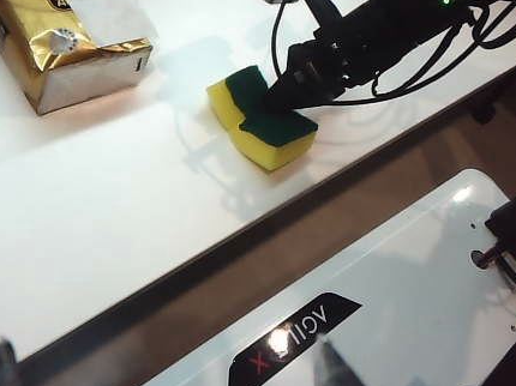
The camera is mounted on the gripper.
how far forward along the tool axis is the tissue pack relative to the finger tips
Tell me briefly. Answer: 13.0 inches from the fingertips.
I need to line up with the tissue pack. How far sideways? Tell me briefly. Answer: About 4.5 inches to the left, I think.
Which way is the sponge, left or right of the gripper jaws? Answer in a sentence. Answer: It's right for the sponge.
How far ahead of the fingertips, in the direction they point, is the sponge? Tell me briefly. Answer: Estimated 14.3 inches.
